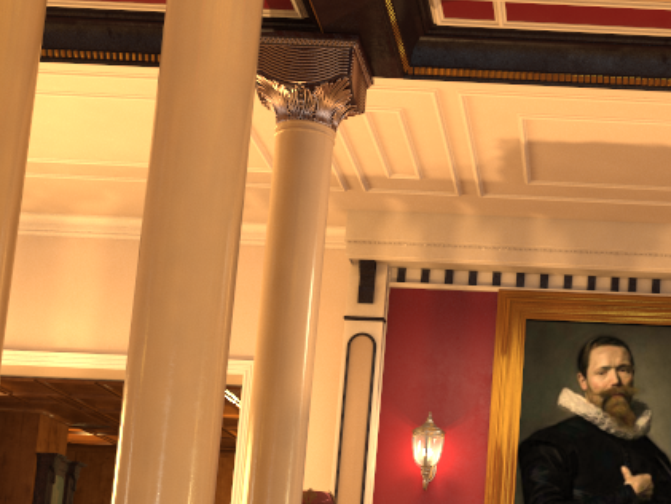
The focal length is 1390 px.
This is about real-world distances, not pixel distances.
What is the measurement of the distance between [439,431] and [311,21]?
4.73 m

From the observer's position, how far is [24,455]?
53.5 feet

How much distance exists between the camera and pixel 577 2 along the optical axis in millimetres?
8574

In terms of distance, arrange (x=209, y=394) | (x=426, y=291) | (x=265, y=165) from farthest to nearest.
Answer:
(x=426, y=291) > (x=265, y=165) > (x=209, y=394)

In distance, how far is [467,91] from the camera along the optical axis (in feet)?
34.1

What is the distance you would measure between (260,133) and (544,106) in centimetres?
245

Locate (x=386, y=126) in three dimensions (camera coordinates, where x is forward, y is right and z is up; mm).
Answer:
(11271, 405, 974)

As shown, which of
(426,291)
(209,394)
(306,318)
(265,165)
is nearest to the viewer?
(209,394)

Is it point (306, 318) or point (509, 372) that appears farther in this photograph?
point (509, 372)

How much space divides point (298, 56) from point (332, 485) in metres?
5.37

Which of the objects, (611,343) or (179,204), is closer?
(179,204)

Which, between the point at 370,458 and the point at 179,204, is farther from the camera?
the point at 370,458

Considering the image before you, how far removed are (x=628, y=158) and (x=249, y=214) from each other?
13.3 feet

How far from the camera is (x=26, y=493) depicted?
16.2 meters

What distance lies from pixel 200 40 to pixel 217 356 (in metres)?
1.17

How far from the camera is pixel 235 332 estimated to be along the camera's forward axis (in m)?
13.9

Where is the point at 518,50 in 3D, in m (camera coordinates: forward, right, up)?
(9.12, 1.17, 1.30)

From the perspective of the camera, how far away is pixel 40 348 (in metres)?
14.2

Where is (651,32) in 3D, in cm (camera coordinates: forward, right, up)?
(882, 197, 140)

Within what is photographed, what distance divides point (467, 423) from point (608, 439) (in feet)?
4.39

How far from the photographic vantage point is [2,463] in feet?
53.5

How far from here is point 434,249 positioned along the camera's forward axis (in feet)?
43.2

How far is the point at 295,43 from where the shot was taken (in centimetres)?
877
